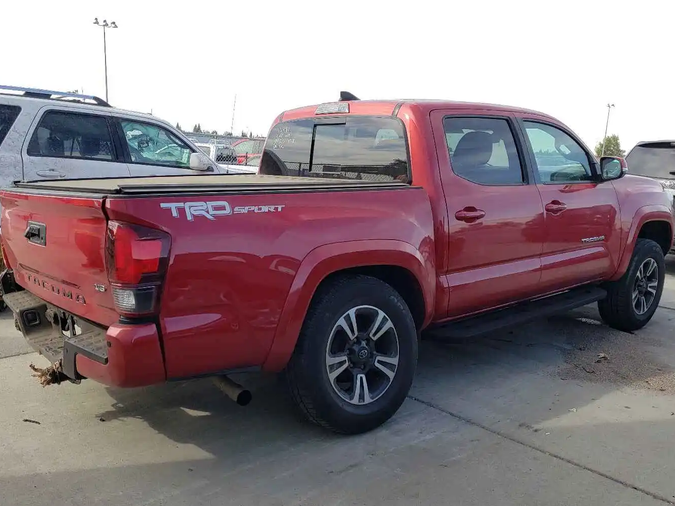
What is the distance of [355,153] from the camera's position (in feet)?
13.9

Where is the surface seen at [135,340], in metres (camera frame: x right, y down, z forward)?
(-0.87, 0.37, 2.66)

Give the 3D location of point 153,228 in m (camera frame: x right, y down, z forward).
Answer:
(-0.78, -0.10, 2.63)

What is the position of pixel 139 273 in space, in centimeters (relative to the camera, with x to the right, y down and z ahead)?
(-83, 8, 261)

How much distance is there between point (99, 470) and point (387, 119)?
263 cm

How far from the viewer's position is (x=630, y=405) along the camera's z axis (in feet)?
13.4

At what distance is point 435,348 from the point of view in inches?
203

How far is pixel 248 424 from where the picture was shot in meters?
3.63

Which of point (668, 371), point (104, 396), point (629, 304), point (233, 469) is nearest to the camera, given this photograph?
point (233, 469)

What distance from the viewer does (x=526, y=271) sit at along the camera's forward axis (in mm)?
4485

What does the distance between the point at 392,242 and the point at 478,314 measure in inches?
47.5

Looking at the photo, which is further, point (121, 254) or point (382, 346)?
point (382, 346)

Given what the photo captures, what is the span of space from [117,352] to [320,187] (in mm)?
1301

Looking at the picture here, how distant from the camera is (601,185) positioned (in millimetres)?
5148

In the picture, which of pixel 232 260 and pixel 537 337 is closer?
pixel 232 260

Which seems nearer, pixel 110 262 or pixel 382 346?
pixel 110 262

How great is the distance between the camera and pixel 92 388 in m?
4.03

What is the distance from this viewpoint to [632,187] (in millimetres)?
5513

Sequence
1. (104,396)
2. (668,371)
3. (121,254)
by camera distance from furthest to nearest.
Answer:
1. (668,371)
2. (104,396)
3. (121,254)

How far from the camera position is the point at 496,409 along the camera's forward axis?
394cm

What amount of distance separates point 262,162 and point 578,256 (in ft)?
8.59

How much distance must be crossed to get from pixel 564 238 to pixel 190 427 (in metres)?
3.04

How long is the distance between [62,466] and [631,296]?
4.78 metres
